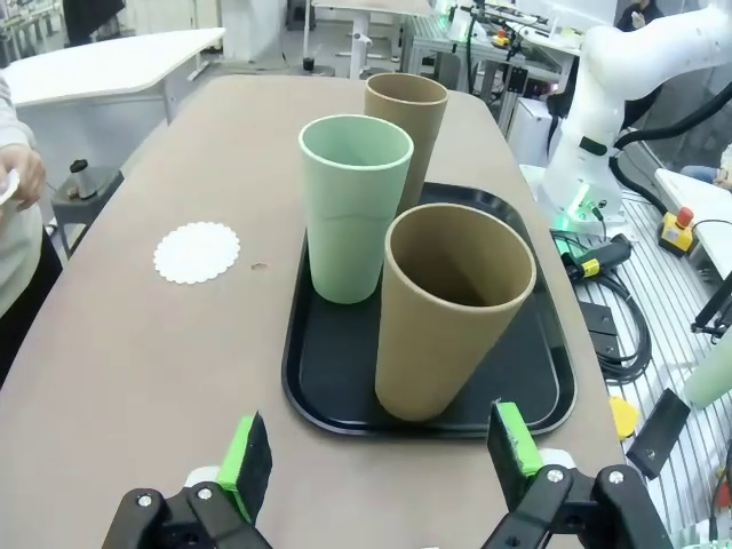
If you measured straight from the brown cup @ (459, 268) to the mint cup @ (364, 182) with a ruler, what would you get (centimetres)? approx 8.8 centimetres
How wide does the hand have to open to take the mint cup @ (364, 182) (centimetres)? 7.1 centimetres or so.
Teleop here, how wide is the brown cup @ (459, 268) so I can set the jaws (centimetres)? Maybe 7.3 centimetres.
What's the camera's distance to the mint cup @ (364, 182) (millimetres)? Around 282 millimetres.
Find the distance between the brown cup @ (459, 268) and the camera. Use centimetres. Its depth is about 28.0 centimetres.
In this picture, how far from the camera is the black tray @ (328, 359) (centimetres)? Roughly 35.4 centimetres.
